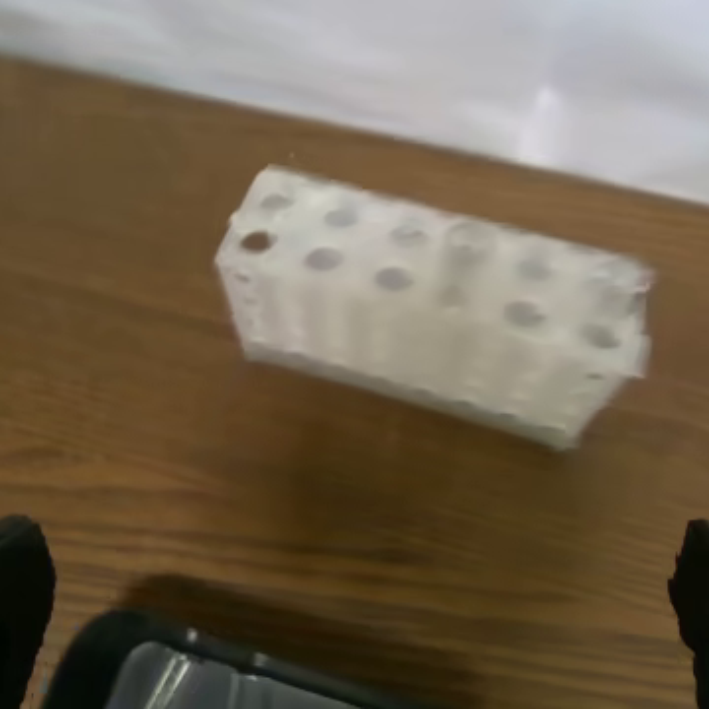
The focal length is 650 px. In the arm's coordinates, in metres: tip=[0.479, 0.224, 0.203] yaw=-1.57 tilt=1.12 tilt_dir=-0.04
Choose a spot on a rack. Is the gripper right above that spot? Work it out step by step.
Rack: at (432, 296)
Going straight down, the gripper lands at: (358, 666)
Gap right in the picture ≈ 0.025 m
Gap up in the picture ≈ 0.133 m
Picture right, in the arm's axes = (cos(yaw), sin(yaw)) = (cos(-1.57), sin(-1.57)) = (0.001, -1.000)
Picture up, in the arm's axes = (-sin(yaw), cos(yaw)) = (1.000, 0.001)
Move = gap right × picture right + gap up × picture up = 0.025 × (0.001, -1.000) + 0.133 × (1.000, 0.001) = (0.133, -0.025) m
Target = tip + move = (0.479, 0.224) + (0.133, -0.025) = (0.612, 0.199) m
Distance to move = √(0.133² + (-0.025)²) = 0.135 m
Lined up (within 0.02 m)? 0.135 ≥ 0.02, so no
